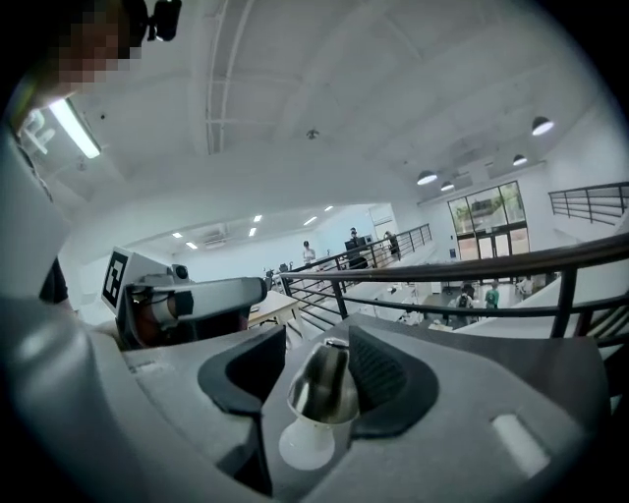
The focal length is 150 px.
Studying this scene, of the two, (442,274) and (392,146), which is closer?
(442,274)

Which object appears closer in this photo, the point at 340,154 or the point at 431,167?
the point at 340,154

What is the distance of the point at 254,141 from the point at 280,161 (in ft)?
2.125

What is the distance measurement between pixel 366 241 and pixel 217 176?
161.52 inches

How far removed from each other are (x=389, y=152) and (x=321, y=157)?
2.247 meters

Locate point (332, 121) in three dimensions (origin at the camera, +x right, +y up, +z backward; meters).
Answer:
(0.340, 2.648, -2.410)

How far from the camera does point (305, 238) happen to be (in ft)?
20.994

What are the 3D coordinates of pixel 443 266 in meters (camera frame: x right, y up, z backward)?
(0.567, -0.064, -0.537)

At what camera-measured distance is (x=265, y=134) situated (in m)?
2.224

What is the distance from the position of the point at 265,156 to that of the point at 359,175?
2.444 metres

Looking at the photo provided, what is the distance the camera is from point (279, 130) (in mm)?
2225

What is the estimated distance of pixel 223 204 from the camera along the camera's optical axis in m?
2.146

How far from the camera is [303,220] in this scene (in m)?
6.151

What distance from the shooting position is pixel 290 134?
93.81 inches

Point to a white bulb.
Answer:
(308, 443)

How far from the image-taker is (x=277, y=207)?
260.9 cm

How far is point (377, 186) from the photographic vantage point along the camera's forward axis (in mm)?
4070

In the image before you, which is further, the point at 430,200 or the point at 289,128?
the point at 430,200
